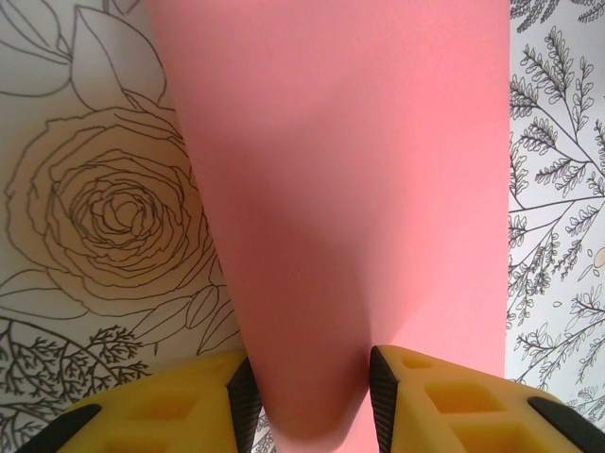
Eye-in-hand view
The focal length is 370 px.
Find the real distance, not the image one, between pixel 148,142 and pixel 143,266. In meters, please.
0.025 metres
Find the real distance, not the image one, between pixel 182,56 and pixel 547,197. In meters, please.
0.121 metres
Find the real distance, not the image one, between pixel 8,310 and pixel 165,344. In meters, please.
0.030 metres
Checking: how far is pixel 165,344 from my camera right now? In meters, please.
0.081 metres
